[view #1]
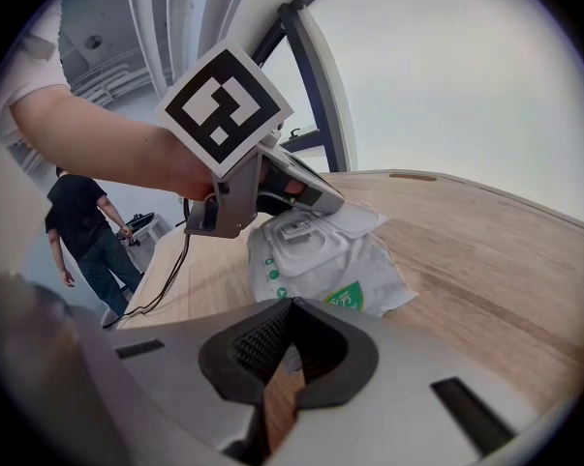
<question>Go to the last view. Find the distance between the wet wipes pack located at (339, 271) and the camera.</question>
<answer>4.2 inches</answer>
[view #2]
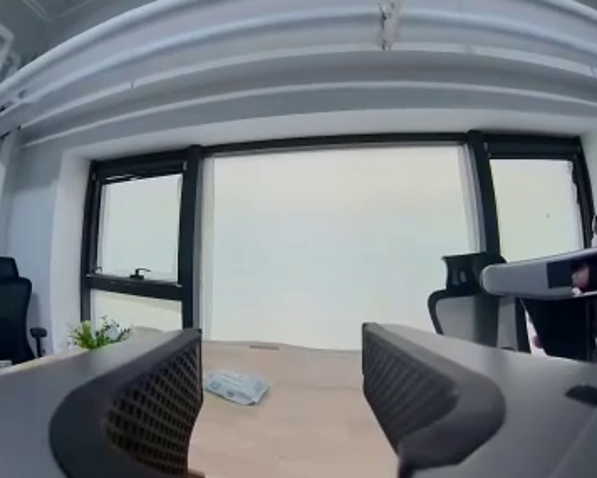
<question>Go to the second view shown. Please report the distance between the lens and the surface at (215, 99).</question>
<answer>44.9 inches</answer>
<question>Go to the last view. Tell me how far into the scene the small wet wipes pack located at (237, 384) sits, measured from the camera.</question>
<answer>25.4 inches</answer>
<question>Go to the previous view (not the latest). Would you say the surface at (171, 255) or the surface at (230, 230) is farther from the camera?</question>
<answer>the surface at (171, 255)</answer>
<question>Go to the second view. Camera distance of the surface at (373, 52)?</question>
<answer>37.3 inches</answer>
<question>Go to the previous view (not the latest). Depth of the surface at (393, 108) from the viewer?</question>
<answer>17.5 inches</answer>
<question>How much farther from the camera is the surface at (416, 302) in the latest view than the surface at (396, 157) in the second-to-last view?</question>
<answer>29.5 inches</answer>
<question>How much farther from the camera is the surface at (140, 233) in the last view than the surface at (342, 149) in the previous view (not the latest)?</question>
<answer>30.1 inches</answer>
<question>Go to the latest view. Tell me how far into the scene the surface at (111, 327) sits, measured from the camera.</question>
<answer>26.6 inches</answer>
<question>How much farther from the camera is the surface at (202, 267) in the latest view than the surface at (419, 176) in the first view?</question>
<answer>46.5 inches</answer>
